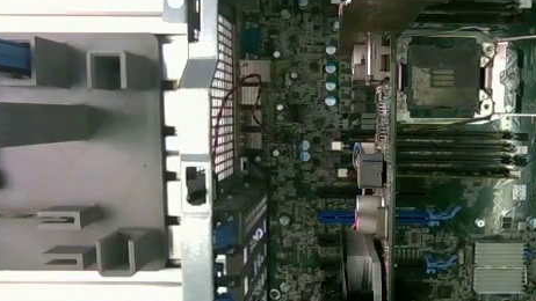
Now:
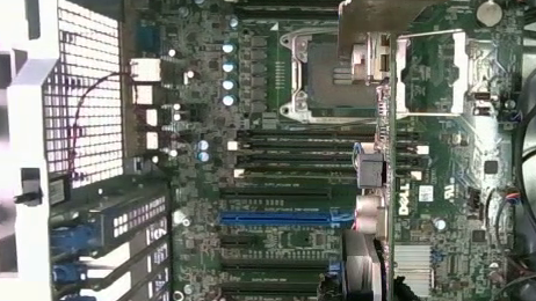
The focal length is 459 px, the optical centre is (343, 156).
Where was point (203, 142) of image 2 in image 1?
[305, 143]
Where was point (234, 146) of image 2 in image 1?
[338, 146]
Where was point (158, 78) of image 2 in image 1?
[267, 79]
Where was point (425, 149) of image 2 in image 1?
[524, 149]
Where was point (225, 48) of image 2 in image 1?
[328, 49]
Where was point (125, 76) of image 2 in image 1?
[236, 78]
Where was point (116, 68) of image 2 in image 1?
[230, 70]
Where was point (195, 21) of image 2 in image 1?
[296, 23]
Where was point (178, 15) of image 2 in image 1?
[279, 17]
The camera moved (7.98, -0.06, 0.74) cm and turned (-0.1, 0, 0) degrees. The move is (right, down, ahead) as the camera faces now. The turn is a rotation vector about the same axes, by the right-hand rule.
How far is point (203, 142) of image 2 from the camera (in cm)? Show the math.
Match in image 1: (305, 143)
Lens distortion: small
With the camera's turn undone = (305, 143) rotated by (0.1, 0, 0) degrees = (305, 142)
Shift in x = 305 − 203 = 102 px
Pixels from centre = 305 − 343 = -38 px
Depth = (focal length × move right − pixels from centre × move ahead) ÷ shift = (459 × 7.98 − (-38) × 0.74) ÷ 102 = (3662.82 − (-28.12)) ÷ 102 = 3690.94 ÷ 102 = 36.2 cm
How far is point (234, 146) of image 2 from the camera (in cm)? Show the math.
Match in image 1: (338, 146)
Lens distortion: small
With the camera's turn undone = (338, 146) rotated by (0.1, 0, 0) degrees = (338, 145)
Shift in x = 338 − 234 = 104 px
Pixels from centre = 338 − 343 = -5 px
Depth = (focal length × move right − pixels from centre × move ahead) ÷ shift = (459 × 7.98 − (-5) × 0.74) ÷ 104 = (3662.82 − (-3.7)) ÷ 104 = 3666.52 ÷ 104 = 35.3 cm
